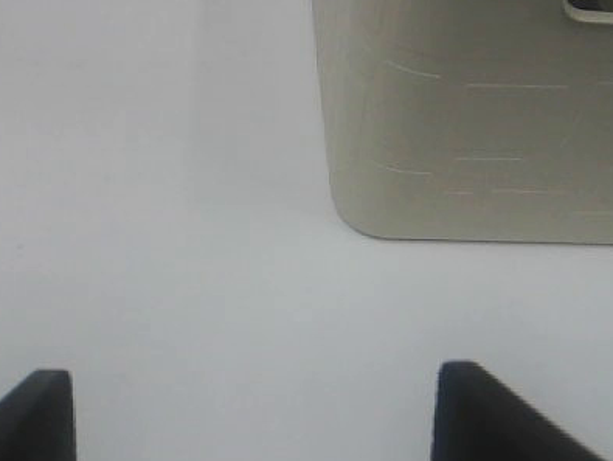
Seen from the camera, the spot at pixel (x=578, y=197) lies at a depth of 423 millimeters.
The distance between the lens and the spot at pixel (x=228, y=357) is 401 millimeters.
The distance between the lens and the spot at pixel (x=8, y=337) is 394 millimeters.
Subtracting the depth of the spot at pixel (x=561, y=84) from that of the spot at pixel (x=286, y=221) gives 109 millimeters.
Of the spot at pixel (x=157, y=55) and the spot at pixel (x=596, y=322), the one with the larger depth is the spot at pixel (x=157, y=55).
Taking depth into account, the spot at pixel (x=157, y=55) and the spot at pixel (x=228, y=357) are 249 millimeters apart.
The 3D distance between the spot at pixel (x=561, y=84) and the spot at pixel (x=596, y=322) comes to 151 millimeters.
